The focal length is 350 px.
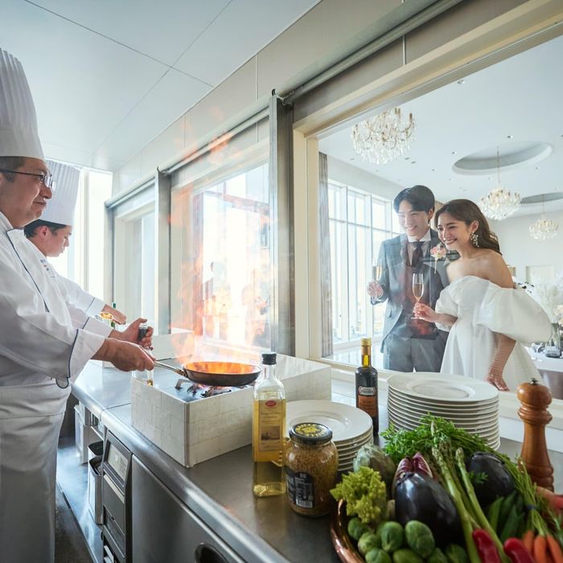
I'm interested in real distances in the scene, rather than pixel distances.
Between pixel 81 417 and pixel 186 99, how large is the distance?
74.0 inches

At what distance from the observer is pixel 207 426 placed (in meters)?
0.89

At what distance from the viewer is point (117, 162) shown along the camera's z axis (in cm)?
316

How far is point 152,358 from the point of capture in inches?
45.1

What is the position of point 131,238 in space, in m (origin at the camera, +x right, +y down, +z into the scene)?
(-1.57, -0.45, 3.64)

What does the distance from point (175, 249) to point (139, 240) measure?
3.53 feet

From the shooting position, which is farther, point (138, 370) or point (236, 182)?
point (236, 182)

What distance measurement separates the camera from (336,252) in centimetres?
164

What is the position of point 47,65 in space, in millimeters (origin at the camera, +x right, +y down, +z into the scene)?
(-1218, -1126, 1813)

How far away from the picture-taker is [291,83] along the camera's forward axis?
1.52m

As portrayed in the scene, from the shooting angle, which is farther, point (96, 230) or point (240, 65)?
point (96, 230)

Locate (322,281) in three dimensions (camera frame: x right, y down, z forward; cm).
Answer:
(20, 0, 168)

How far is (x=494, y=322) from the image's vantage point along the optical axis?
1.09 m

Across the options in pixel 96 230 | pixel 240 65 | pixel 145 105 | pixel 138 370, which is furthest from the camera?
pixel 96 230

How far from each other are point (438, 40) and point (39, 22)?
1.67 metres

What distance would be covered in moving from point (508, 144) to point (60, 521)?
255 centimetres

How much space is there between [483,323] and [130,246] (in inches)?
134

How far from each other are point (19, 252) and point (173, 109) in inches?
56.2

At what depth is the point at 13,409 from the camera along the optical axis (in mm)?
1111

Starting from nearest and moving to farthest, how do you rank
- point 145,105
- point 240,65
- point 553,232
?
1. point 553,232
2. point 240,65
3. point 145,105

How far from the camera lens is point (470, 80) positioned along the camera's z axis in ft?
3.68

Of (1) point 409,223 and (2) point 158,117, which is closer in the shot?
(1) point 409,223

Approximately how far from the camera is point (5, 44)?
1651 millimetres
